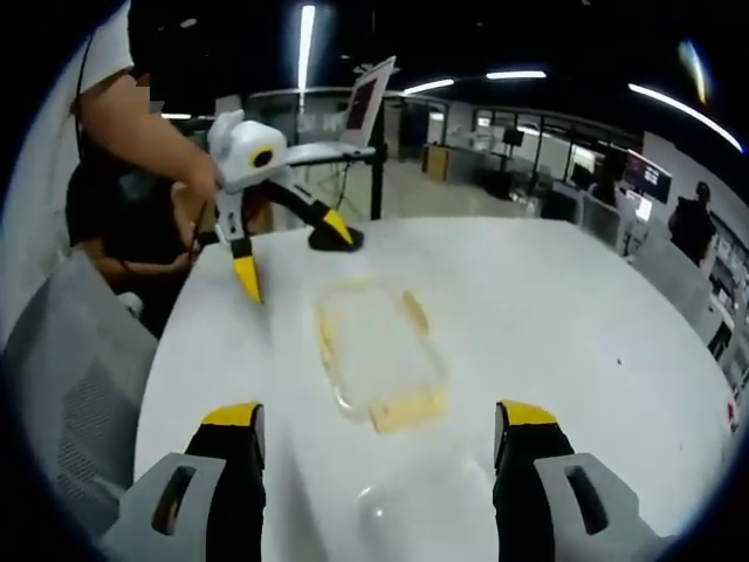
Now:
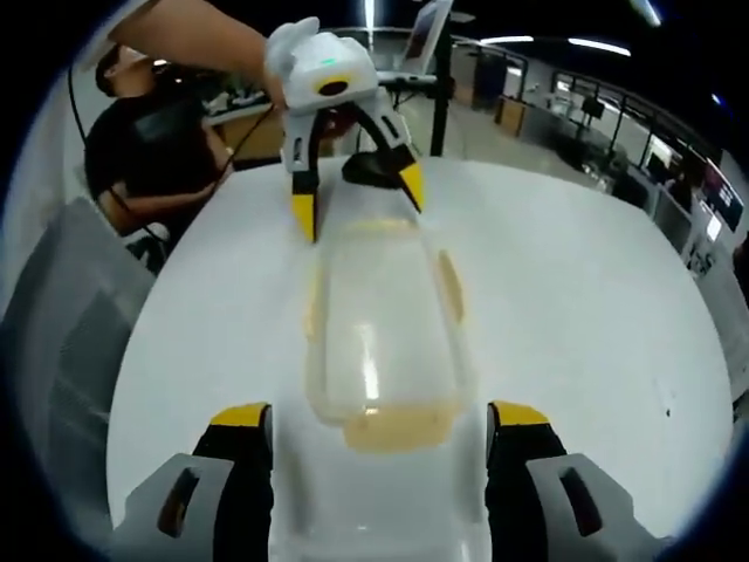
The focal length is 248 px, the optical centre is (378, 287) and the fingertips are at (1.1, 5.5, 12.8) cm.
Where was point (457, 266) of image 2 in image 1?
[416, 300]
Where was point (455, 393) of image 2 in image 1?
[438, 381]
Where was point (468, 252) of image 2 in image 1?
[427, 289]
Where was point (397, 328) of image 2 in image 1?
[385, 347]
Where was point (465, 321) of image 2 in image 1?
[432, 335]
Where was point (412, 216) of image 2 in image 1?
[372, 270]
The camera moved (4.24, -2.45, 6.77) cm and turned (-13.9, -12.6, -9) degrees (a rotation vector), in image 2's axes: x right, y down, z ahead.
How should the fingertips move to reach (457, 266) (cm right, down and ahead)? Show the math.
Match in image 1: (416, 300)
Lens distortion: too large to triangulate
Depth by eye: about 22.5 cm
Right of the camera: about 7.4 cm
Down from the camera: about -2.0 cm
Offset = (right, down, depth) - fingertips = (7.4, -2.0, 22.5) - (1.1, 5.5, 12.8) = (6.3, -7.5, 9.7) cm
Between the fingers? no
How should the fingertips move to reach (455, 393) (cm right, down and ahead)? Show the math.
Match in image 1: (438, 381)
Lens distortion: small
Corrected for the turn = (438, 381) rotated by (13.9, 12.6, 9) degrees = (482, 333)
Parallax in y = 333 - 393 = -60 px
Pixels from centre = 333 - 287 = 46 px
Depth = (focal length * move down - pixels from centre * move ahead) / parallax = (248 * (-2.45) - 46 * 6.77) / (-60) = (-607.6 - 311.42) / (-60) = -919.02 / (-60) = 15.3 cm
Right of the camera: about 5.3 cm
Down from the camera: about 7.3 cm
Offset = (right, down, depth) - fingertips = (5.3, 7.3, 15.3) - (1.1, 5.5, 12.8) = (4.2, 1.8, 2.5) cm
Between the fingers? no
